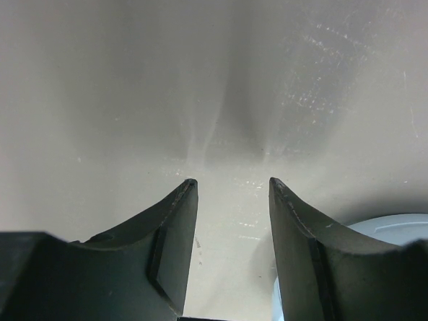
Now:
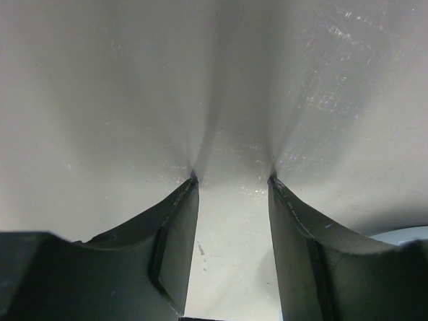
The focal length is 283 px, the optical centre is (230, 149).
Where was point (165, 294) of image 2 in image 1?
on the gripper
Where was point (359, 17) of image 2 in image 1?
[327, 28]
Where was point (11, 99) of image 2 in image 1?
[34, 98]
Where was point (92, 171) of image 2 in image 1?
[100, 164]
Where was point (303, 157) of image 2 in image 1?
[288, 149]
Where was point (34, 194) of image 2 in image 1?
[44, 187]
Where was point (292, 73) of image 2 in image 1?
[276, 74]
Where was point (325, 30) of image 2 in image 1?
[301, 38]
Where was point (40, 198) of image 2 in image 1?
[50, 192]
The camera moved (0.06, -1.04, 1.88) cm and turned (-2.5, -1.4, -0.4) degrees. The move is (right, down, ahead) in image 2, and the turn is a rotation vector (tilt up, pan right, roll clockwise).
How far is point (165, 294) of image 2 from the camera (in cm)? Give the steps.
In image 1: it moves with the camera, so can't triangulate
Estimated depth: about 8.2 cm
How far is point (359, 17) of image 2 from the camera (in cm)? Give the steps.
In image 1: (327, 28)
Lens distortion: small
Corrected for the turn = (327, 28) rotated by (2.5, 1.4, 0.4) degrees = (338, 13)
Shift in x = 338 - 359 = -21 px
Pixels from centre = 338 - 230 = 108 px
Depth = (focal length * move right - pixels from centre * move ahead) / shift = (283 * 0.06 - 108 * 1.88) / (-21) = (16.98 - 203.04) / (-21) = -186.06 / (-21) = 8.9 cm
